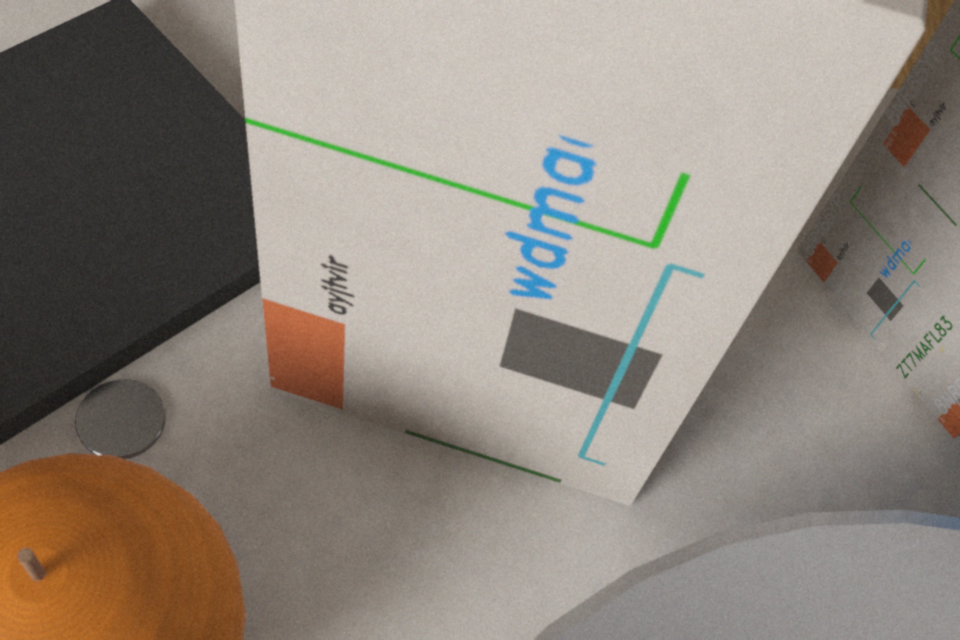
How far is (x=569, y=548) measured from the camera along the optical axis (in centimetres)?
27.6

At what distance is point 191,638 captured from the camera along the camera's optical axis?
20.6 cm

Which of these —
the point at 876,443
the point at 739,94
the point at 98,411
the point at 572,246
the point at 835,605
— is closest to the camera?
the point at 739,94

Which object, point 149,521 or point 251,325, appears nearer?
point 149,521

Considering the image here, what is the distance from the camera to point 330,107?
0.189 metres

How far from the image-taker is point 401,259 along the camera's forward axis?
0.221m

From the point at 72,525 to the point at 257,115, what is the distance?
3.17 inches

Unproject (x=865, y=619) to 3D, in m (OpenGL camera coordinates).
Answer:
(0.086, -0.067, -0.253)

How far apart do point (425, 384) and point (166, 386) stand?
7.1 centimetres

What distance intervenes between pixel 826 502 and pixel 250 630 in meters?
0.147

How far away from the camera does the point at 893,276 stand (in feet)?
0.980

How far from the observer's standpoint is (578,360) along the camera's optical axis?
9.18 inches

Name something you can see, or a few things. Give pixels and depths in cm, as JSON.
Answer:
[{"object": "coin", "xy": [120, 419], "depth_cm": 27.8}]

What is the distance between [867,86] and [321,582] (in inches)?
6.72

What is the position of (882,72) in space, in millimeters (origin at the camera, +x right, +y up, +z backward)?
(54, 33, -151)

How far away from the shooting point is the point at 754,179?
0.175 metres

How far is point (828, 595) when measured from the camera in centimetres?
24.8

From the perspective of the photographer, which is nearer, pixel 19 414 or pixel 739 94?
pixel 739 94
